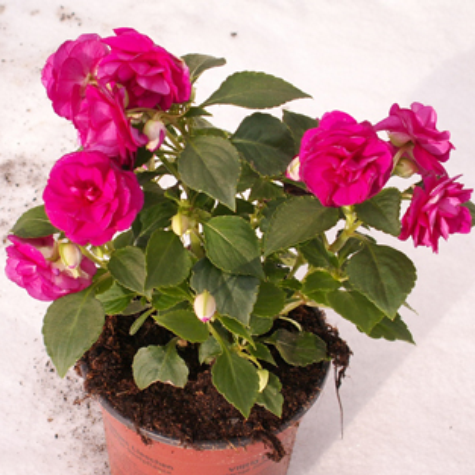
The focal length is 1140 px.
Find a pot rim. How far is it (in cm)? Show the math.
Location: (225, 440)
Endpoints: (110, 413), (310, 407)
Apparent size = √((310 - 110)² + (413 - 407)²) = 200 px
Physical size ≈ 10.3 cm
Distance = focal length × physical size / apparent size = 1140 × 10.3 / 200 = 58.7 cm
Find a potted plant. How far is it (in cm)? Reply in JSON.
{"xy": [220, 266], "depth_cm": 49.1}
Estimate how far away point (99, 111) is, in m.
0.445
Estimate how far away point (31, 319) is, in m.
0.802
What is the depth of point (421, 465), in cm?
73.5
